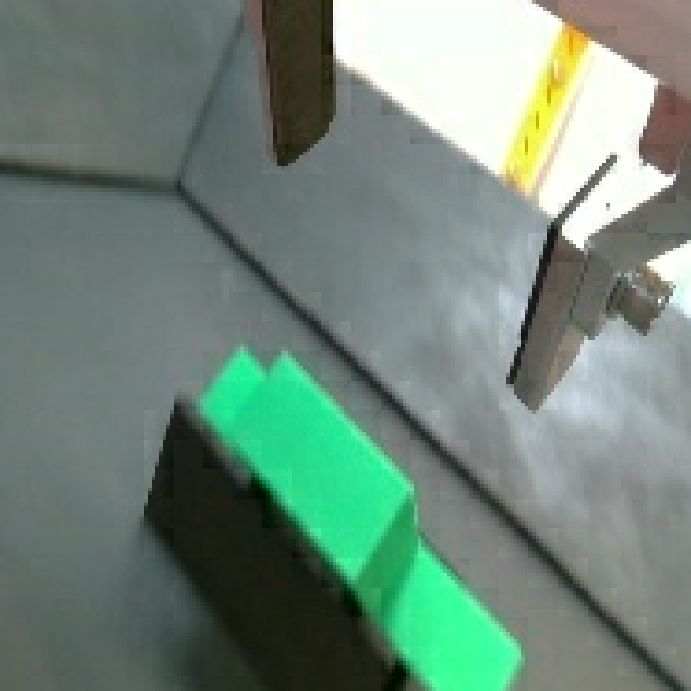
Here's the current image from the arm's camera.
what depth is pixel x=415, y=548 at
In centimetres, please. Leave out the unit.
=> 22.8
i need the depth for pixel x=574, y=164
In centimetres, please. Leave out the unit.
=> 55.0
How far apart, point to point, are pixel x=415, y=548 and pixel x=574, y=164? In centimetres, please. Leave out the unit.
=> 42.3
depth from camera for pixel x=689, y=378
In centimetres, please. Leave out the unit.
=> 43.2
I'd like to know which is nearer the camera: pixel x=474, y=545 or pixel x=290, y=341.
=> pixel x=474, y=545
